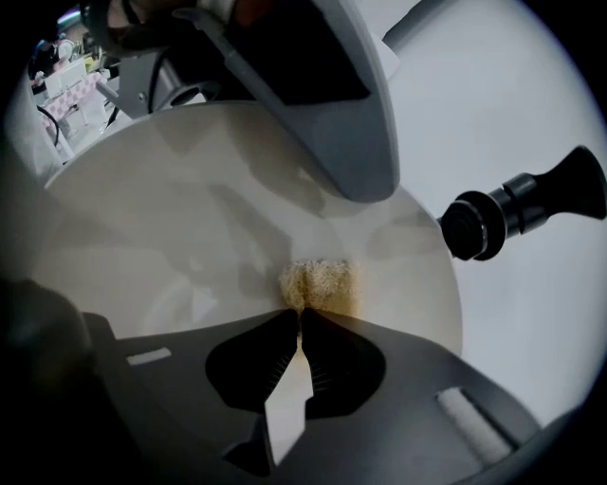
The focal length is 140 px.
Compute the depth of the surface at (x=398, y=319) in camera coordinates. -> 9.8 cm.
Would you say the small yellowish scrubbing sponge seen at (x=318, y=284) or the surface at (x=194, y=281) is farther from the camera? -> The small yellowish scrubbing sponge seen at (x=318, y=284).
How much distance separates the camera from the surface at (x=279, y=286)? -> 10.2 cm.
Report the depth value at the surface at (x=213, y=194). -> 7.8 cm.
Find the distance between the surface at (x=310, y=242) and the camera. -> 9.2 cm.
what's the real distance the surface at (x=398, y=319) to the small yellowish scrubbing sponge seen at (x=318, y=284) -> 7.7 cm.
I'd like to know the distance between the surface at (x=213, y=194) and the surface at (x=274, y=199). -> 3.8 cm.
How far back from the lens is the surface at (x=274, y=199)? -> 8.4 cm.
